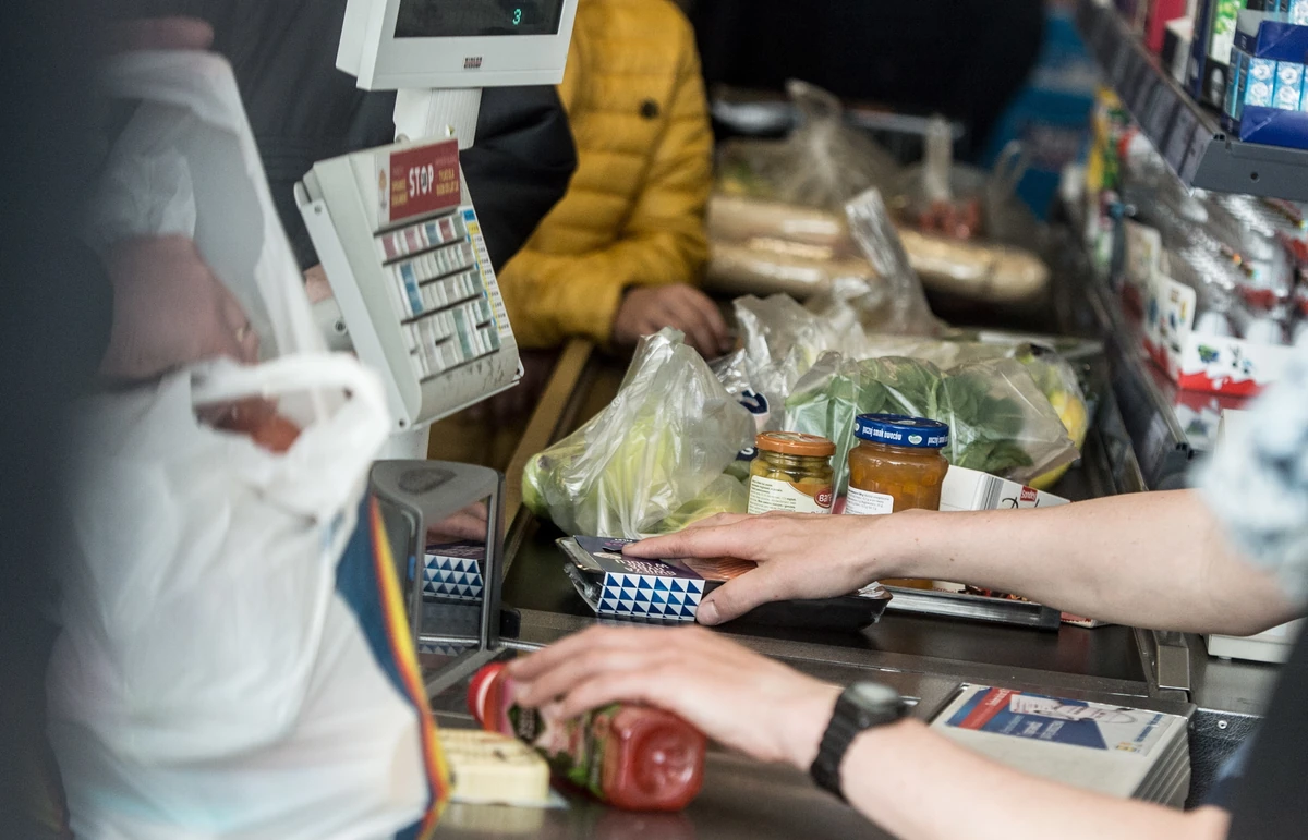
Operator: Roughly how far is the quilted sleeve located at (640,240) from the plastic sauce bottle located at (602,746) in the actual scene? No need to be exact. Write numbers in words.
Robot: one hundred fifty centimetres
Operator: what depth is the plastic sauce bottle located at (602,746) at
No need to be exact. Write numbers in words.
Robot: one hundred forty-eight centimetres
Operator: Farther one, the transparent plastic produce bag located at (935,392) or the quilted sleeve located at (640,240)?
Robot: the quilted sleeve
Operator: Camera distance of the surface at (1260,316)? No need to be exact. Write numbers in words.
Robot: two hundred thirty centimetres
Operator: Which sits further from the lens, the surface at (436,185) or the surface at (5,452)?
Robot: the surface at (436,185)
